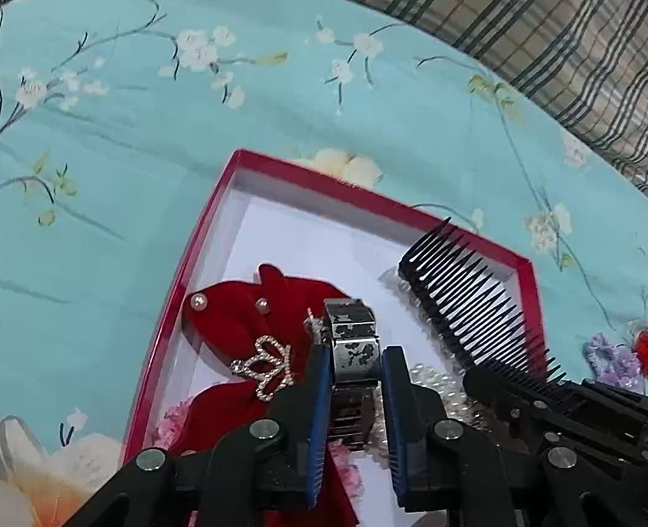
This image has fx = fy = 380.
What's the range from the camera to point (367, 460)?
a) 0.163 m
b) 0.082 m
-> a
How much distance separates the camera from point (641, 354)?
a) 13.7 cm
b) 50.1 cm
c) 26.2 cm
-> c
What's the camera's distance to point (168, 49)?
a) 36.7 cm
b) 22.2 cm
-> b
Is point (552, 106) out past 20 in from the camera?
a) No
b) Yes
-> a
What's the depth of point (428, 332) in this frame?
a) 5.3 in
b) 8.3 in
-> b
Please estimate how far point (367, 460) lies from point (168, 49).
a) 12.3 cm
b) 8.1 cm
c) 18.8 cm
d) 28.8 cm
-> d
